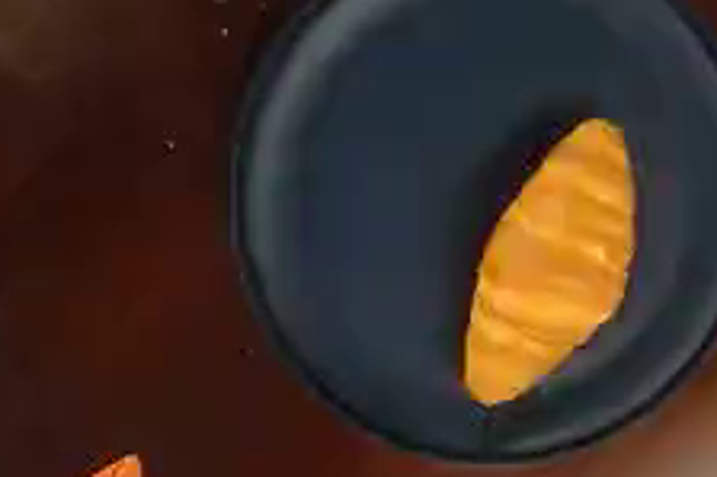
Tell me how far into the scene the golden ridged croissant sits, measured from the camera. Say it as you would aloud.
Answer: Fourteen inches
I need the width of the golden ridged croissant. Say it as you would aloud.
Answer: Three inches
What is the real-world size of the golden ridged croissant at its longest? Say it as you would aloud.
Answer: Five inches
